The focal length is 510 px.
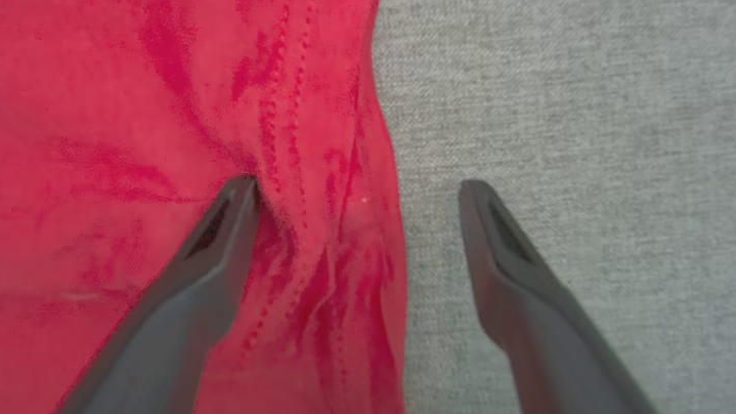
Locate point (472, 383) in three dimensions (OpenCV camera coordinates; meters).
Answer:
(0.023, 0.038, 0.117)

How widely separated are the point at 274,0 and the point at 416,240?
6.0 centimetres

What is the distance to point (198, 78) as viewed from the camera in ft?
0.33

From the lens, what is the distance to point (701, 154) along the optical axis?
114 millimetres

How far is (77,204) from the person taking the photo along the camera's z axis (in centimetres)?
10.7

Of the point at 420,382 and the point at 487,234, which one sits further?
the point at 420,382

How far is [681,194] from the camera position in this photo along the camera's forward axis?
114 millimetres

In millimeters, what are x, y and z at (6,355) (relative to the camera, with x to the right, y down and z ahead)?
(-82, 34, 112)

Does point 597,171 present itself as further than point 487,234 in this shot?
Yes

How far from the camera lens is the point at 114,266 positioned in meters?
0.11

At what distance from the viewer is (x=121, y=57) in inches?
4.10

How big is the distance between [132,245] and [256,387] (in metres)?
0.04

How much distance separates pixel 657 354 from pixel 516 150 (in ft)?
0.18

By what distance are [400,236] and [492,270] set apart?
0.03m

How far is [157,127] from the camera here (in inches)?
4.11

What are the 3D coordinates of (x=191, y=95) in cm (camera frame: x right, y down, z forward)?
(-3.8, -2.4, 10.3)

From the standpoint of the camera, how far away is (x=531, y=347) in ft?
0.25

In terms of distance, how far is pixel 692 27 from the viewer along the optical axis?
0.11m

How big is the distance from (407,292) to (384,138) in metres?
0.03

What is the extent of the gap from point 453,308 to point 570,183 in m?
0.04

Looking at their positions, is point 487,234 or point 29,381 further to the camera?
point 29,381
